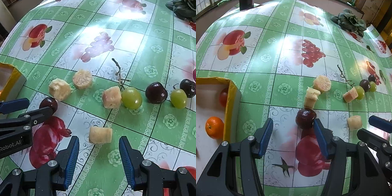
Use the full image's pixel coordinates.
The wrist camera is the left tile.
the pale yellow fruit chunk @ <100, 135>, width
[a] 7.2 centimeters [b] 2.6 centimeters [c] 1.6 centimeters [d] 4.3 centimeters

b

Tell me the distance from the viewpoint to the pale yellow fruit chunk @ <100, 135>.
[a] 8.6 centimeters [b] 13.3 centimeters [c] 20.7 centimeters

b

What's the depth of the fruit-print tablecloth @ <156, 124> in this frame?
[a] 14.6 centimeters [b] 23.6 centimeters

a

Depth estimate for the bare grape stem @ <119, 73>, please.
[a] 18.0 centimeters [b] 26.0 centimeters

a

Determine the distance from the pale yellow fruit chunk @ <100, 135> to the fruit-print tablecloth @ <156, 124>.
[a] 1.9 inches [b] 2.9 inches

b

